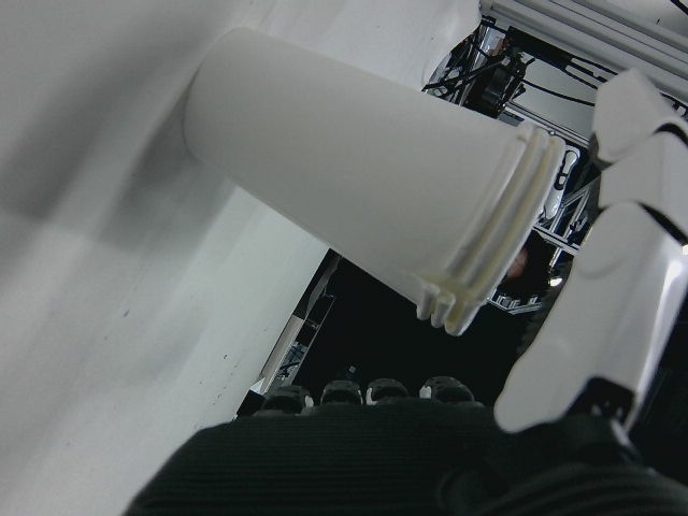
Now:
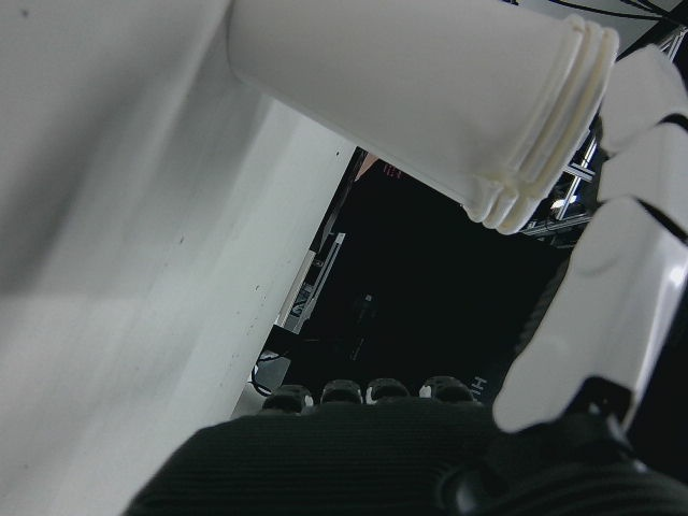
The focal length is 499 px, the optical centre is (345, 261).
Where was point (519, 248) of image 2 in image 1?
[508, 329]
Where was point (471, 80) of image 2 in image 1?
[412, 181]
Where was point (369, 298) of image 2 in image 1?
[352, 369]
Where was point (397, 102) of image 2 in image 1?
[340, 197]
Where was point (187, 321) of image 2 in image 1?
[135, 394]
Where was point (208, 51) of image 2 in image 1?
[158, 133]
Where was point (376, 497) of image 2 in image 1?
on the gripper
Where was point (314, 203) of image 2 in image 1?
[296, 272]
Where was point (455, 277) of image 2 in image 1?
[441, 354]
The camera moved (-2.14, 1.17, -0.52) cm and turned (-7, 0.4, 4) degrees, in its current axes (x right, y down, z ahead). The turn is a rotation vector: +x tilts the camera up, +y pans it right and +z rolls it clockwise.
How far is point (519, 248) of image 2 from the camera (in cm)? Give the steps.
Match in image 1: (508, 329)
Lens distortion: small
With the camera's turn undone = (508, 329) rotated by (7, -0.4, -4) degrees = (505, 256)
Disparity in x = 505 - 519 = -14 px
Pixels from centre = 505 - 345 = 160 px
Depth = (focal length * move right - pixels from centre * move ahead) / disparity = (499 * (-2.14) - 160 * (-0.52)) / (-14) = (-1067.86 - (-83.2)) / (-14) = -984.66 / (-14) = 70.3 cm
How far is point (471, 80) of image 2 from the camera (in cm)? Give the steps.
Match in image 1: (412, 181)
Lens distortion: small
With the camera's turn undone = (412, 181) rotated by (7, -0.4, -4) degrees = (402, 112)
Disparity in x = 402 - 471 = -69 px
Pixels from centre = 402 - 345 = 57 px
Depth = (focal length * move right - pixels from centre * move ahead) / disparity = (499 * (-2.14) - 57 * (-0.52)) / (-69) = (-1067.86 - (-29.64)) / (-69) = -1038.22 / (-69) = 15.0 cm
